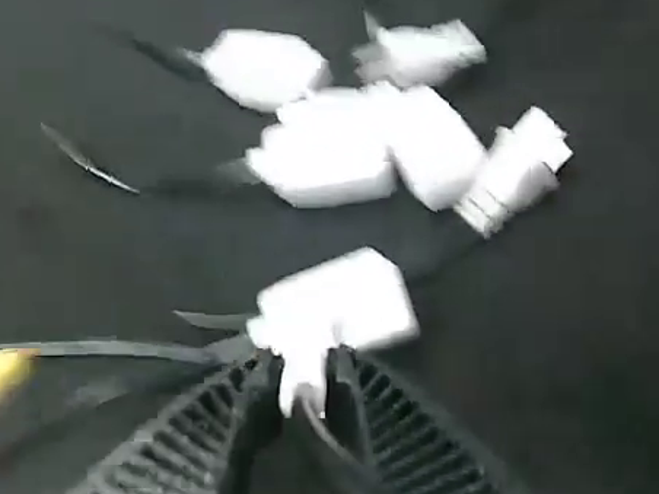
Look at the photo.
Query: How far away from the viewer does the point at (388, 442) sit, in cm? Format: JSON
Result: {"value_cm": 10.0}
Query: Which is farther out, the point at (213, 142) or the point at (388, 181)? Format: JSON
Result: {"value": "point at (213, 142)"}
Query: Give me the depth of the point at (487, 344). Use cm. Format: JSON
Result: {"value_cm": 23.8}
